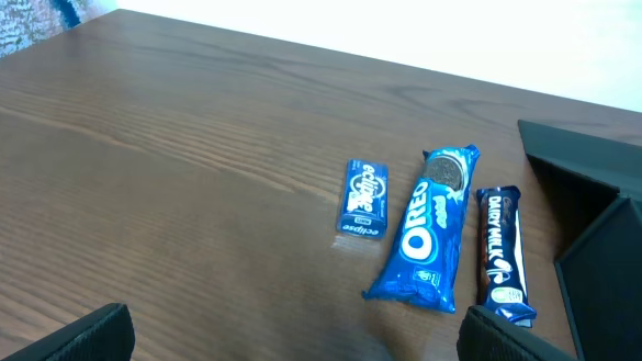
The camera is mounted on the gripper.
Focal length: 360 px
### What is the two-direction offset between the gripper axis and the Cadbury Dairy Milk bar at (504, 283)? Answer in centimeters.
14.9 centimeters right, then 9.1 centimeters down.

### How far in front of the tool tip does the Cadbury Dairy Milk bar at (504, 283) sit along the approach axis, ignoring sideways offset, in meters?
0.126 meters.

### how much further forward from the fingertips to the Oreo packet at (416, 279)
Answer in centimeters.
11.6 centimeters.

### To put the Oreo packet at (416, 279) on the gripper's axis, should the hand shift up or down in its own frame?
Down.

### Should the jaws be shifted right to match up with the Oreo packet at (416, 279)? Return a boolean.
True

